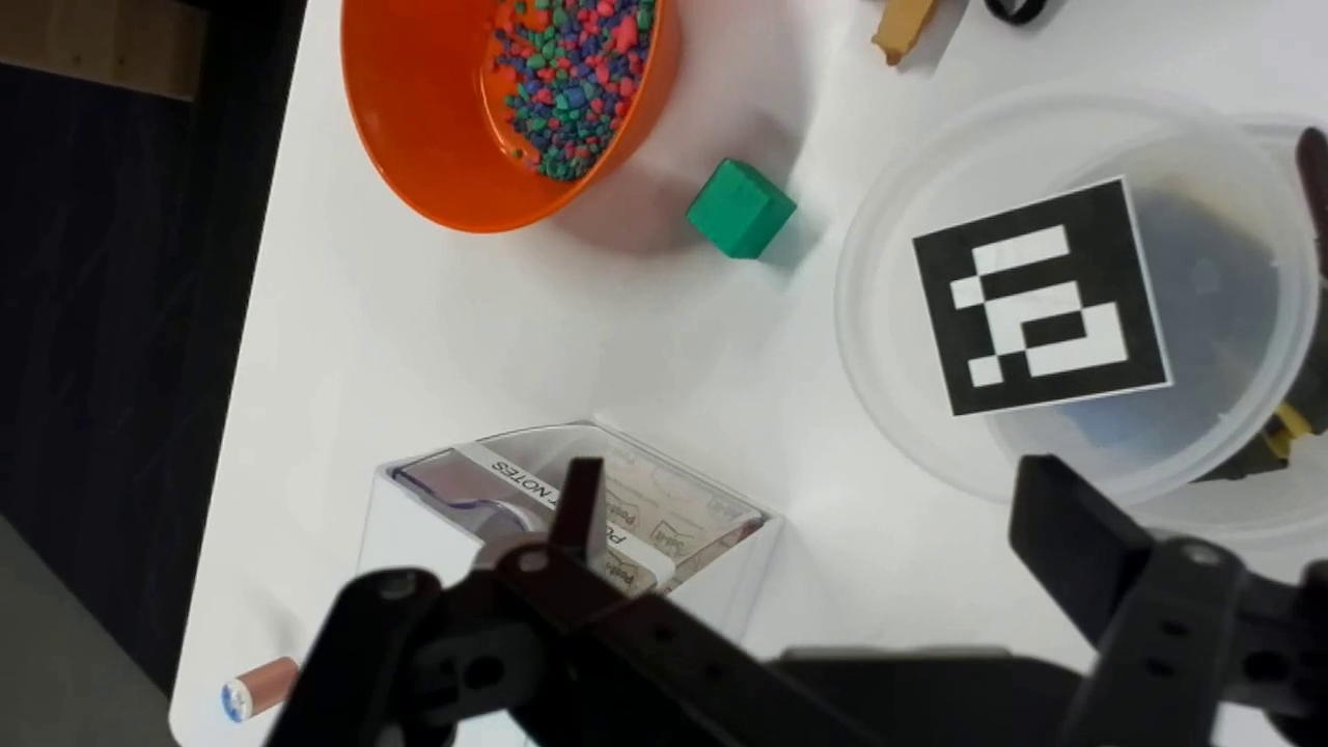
Q1. Can you work out the 3D position of the round translucent lid relative to the camera? Please use x right, y down, z forward and give the numbers in inches.
A1. (4.2, -2.7, 8.6)

